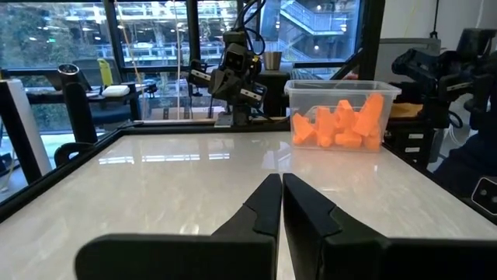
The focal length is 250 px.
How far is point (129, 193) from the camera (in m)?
0.424
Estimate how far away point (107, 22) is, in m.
2.617
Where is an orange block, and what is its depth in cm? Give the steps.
Position in the image: (368, 120)
Edges: (360, 134), (380, 94)
Size in the image = √((380 − 360)² + (134 − 94)²) = 45 px
Actual size ≈ 9.8 cm
Depth = focal length × actual size ÷ size in the image = 250 × 9.8 ÷ 45 = 54.4 cm
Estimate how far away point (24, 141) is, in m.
1.744
